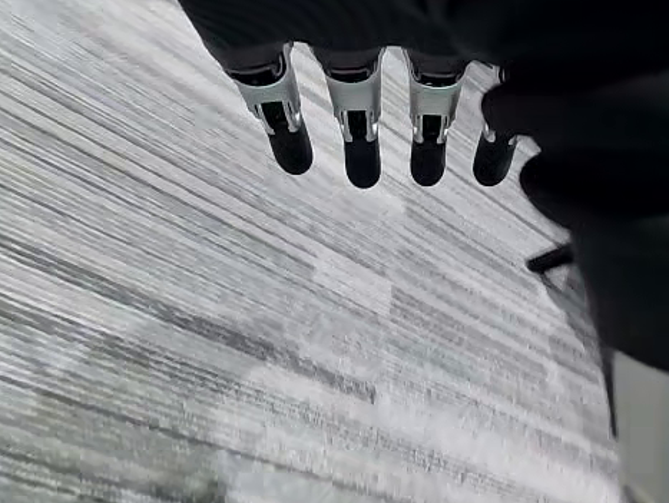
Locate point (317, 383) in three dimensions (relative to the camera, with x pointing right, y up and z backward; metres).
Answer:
(-0.012, -0.100, -0.340)

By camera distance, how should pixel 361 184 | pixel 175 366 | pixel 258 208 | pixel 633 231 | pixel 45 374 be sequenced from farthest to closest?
1. pixel 258 208
2. pixel 175 366
3. pixel 45 374
4. pixel 361 184
5. pixel 633 231

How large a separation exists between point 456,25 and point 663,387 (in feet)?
0.197

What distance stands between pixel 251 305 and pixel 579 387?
0.429 meters

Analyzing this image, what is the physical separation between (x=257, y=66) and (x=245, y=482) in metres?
0.245

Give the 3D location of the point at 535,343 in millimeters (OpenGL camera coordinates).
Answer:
(249, -114, -529)

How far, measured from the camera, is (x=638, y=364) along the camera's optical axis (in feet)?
0.202

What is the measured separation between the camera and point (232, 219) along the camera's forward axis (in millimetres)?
386

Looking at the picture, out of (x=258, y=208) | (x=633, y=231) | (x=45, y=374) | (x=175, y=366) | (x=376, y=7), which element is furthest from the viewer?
(x=258, y=208)

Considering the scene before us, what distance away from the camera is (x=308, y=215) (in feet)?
1.440

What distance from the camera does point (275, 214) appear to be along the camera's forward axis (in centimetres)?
41.7

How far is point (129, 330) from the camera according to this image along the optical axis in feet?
0.964

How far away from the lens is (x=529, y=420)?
44.2 centimetres

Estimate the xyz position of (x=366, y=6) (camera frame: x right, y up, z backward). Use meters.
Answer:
(0.005, 0.040, -0.075)

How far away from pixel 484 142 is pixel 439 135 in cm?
2.3

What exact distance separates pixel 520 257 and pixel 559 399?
0.217 metres

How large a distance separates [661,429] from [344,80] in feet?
0.408

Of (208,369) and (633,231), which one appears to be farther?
(208,369)

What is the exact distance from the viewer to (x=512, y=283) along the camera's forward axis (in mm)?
577

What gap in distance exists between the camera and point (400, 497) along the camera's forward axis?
322 mm

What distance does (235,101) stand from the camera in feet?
1.548

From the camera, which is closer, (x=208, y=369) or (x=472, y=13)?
(x=472, y=13)
